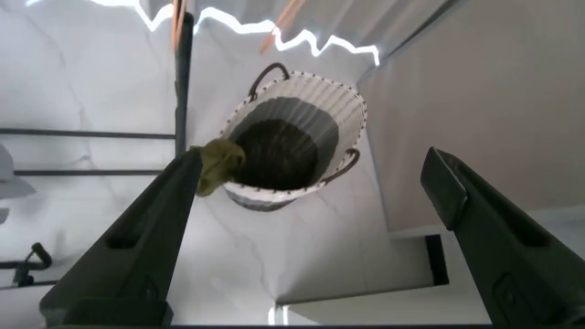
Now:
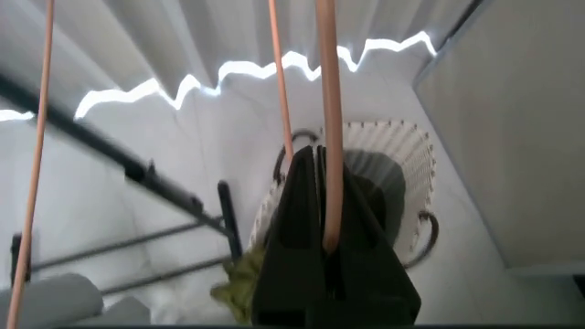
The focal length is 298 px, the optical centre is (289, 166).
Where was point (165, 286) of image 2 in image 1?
[100, 181]
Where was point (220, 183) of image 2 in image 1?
[180, 107]
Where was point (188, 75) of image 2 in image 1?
[170, 4]
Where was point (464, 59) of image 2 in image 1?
[399, 71]
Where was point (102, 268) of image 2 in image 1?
[32, 149]
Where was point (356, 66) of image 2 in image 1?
[319, 52]
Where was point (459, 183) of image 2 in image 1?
[371, 165]
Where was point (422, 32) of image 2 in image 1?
[374, 46]
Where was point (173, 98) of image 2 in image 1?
[150, 19]
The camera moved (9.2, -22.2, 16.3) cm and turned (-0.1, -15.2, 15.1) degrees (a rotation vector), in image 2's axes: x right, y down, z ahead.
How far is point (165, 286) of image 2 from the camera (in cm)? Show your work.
Same point in image 1: (100, 181)
Lens distortion: small
With the camera's turn undone = (100, 181) rotated by (0.1, 15.2, -15.1) degrees = (205, 212)
Parallax in y = 212 - 286 = -74 px
Pixels from centre = 212 - 166 = 46 px
Depth = (focal length * move down - pixels from centre * move ahead) / parallax = (298 * (-22.2) - 46 * 16.3) / (-74) = (-6615.6 - 749.8) / (-74) = -7365.4 / (-74) = 99.5 cm
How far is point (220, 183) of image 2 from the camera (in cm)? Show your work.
Same point in image 1: (180, 107)
Lens distortion: small
With the camera's turn undone = (180, 107) rotated by (0.1, 15.2, -15.1) degrees = (252, 129)
Parallax in y = 129 - 183 = -54 px
Pixels from centre = 129 - 166 = -37 px
Depth = (focal length * move down - pixels from centre * move ahead) / parallax = (298 * (-22.2) - (-37) * 16.3) / (-54) = (-6615.6 - (-603.1)) / (-54) = -6012.5 / (-54) = 111.3 cm
